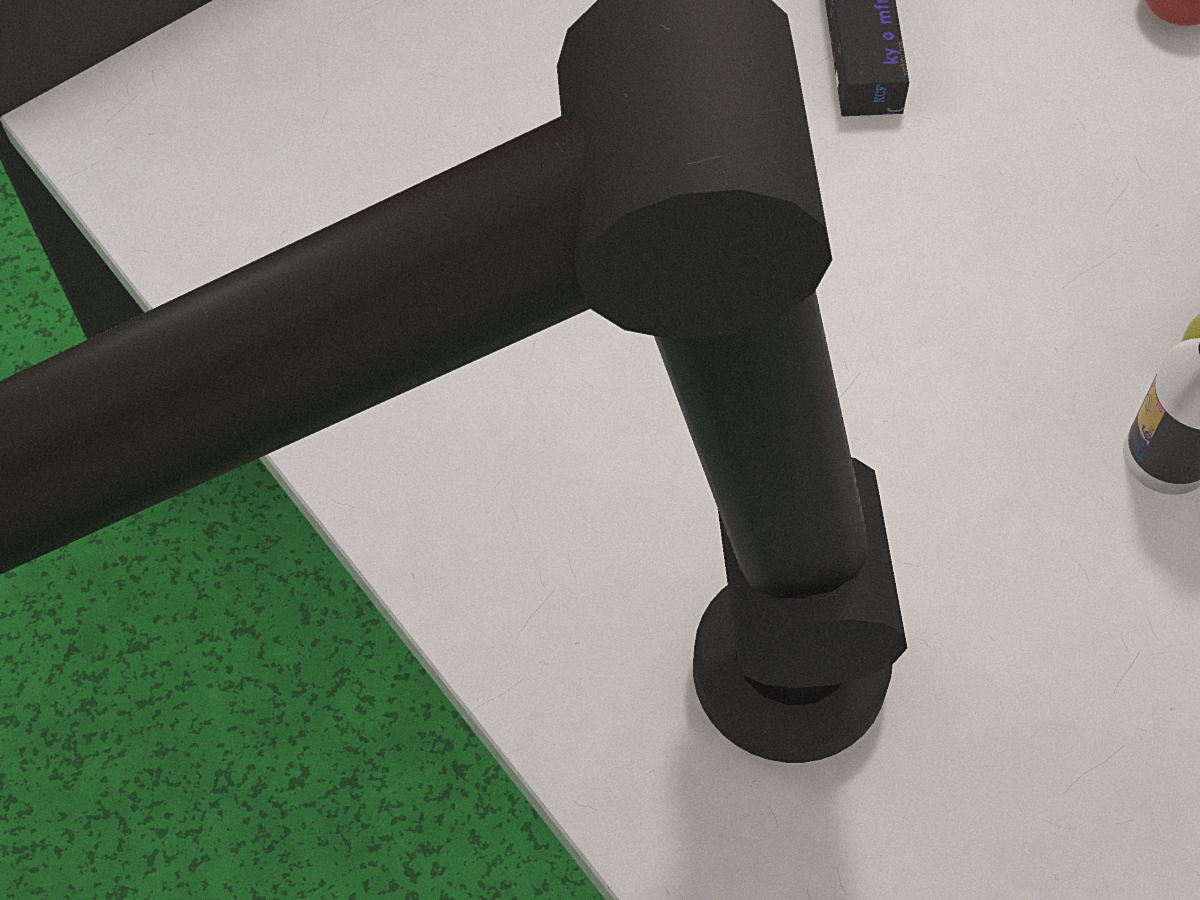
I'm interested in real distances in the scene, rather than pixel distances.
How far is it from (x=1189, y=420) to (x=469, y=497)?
467 mm

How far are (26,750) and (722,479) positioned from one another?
113.2 centimetres

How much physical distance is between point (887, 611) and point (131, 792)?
3.319 ft

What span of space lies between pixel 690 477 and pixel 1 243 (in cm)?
115.9

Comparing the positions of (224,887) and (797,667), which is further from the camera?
(224,887)

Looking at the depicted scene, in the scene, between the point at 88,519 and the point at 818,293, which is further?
the point at 818,293

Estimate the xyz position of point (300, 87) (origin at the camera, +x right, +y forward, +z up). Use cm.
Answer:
(-23.1, 138.9, 28.0)

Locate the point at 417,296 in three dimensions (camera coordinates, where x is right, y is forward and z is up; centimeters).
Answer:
(-6.8, 66.8, 5.7)

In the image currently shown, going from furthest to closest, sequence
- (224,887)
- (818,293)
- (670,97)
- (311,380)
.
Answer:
(224,887) → (818,293) → (311,380) → (670,97)

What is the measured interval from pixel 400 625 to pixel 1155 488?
51.0cm

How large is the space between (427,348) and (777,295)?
5.27 inches

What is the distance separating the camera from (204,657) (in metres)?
1.807

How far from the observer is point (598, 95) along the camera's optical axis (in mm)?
659

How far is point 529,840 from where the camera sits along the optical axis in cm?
171.0

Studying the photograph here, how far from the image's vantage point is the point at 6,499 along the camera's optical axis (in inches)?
27.66

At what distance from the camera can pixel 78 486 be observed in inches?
27.58

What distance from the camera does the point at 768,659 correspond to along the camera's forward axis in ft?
3.248

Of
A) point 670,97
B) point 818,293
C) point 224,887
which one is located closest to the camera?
point 670,97

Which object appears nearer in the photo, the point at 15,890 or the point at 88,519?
the point at 88,519

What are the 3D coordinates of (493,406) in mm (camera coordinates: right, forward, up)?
(-74, 1245, 30)

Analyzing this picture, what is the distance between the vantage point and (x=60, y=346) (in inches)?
78.44

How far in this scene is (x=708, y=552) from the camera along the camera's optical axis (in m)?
1.188

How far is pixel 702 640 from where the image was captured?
1.119 metres
